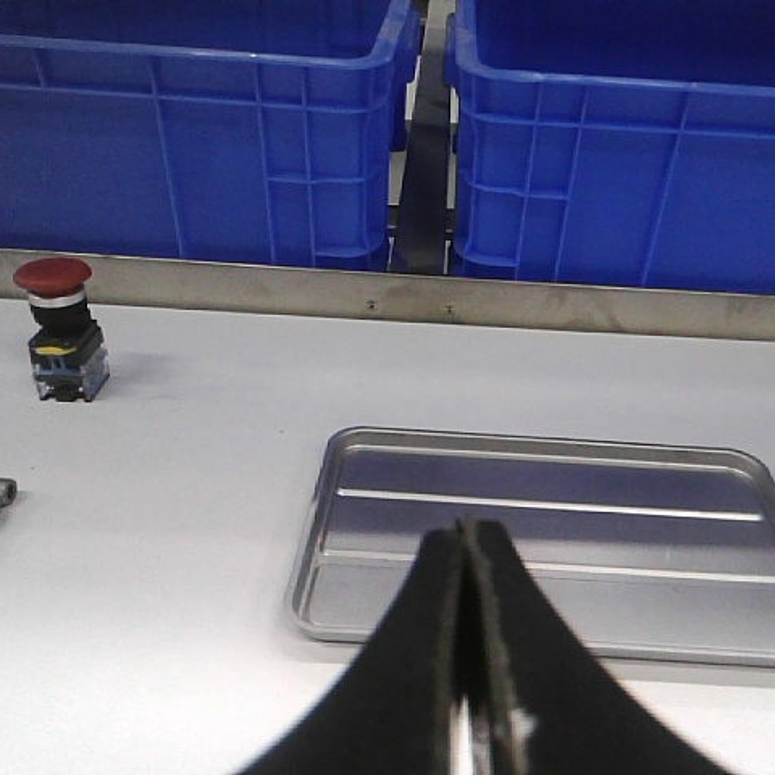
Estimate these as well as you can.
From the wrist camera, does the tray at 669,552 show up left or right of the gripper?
right
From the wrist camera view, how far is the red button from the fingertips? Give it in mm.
394
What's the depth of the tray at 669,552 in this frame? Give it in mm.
378
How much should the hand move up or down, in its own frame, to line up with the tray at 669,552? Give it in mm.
down by 143
